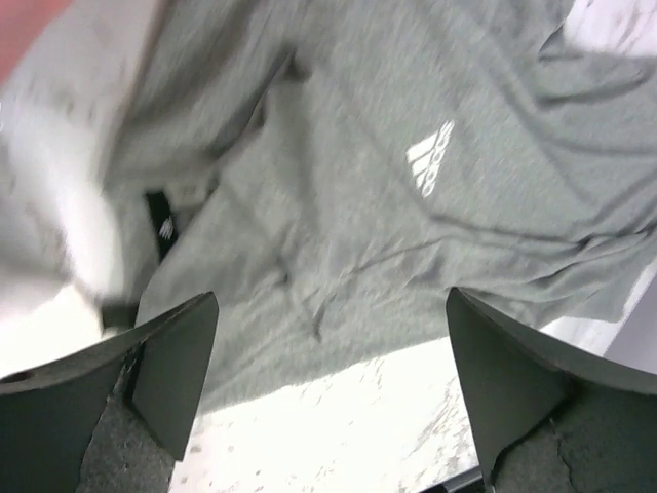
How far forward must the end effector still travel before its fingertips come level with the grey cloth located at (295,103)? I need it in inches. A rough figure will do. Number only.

5

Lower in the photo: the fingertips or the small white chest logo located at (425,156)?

the fingertips

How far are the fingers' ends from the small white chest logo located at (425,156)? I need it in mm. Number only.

173

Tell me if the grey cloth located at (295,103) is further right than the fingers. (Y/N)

N

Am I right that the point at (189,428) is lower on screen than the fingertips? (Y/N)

Y

